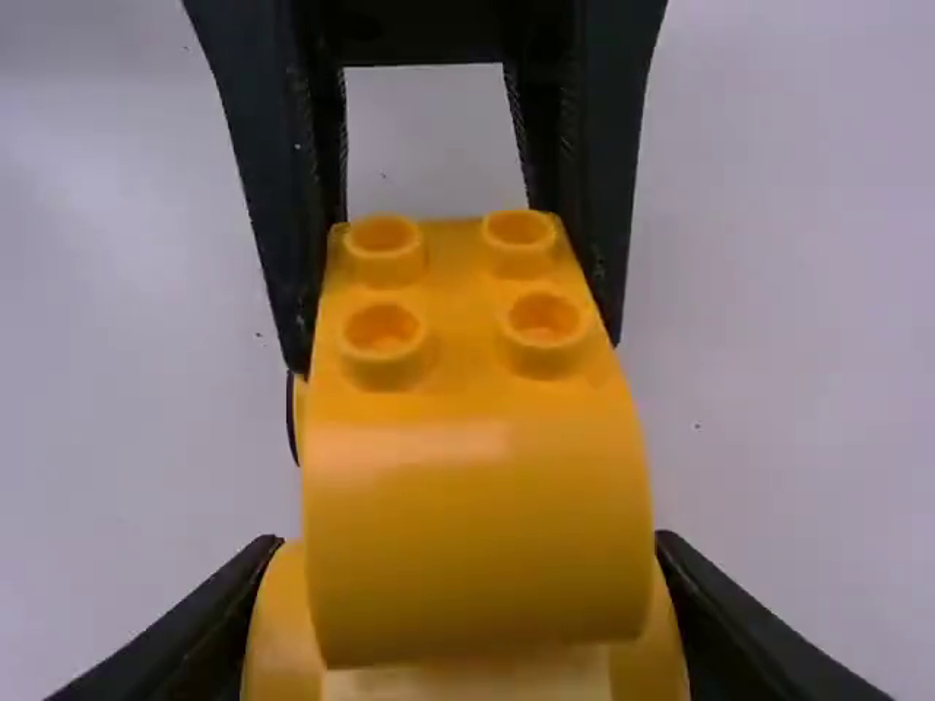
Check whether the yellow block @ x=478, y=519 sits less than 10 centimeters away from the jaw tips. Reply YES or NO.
YES
